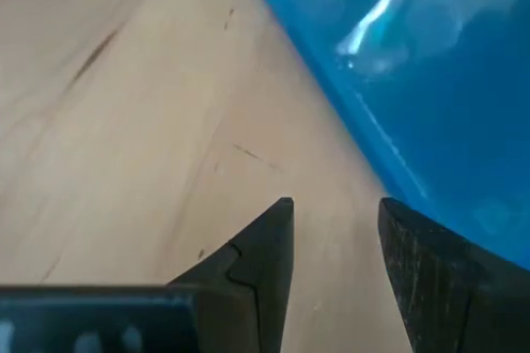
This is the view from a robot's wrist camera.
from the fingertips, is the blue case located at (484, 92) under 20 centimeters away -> yep
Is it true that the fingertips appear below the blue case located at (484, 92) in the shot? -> yep
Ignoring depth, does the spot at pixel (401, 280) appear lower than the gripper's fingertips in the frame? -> yep
